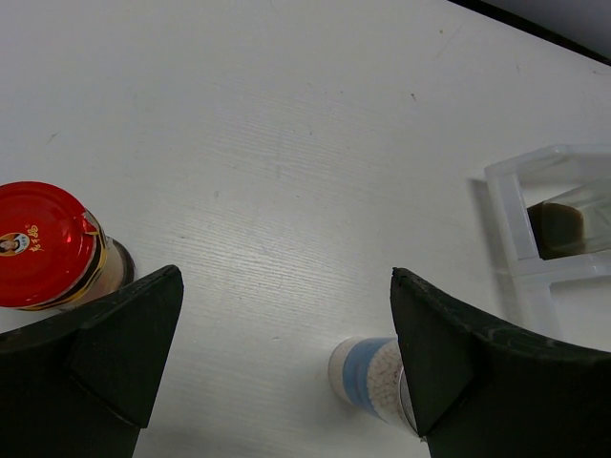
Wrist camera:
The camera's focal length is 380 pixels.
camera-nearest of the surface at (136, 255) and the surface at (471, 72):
The surface at (136, 255).
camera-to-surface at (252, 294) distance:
339 millimeters.
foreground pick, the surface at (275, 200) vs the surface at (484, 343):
The surface at (484, 343).
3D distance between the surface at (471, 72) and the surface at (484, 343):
491 millimeters.
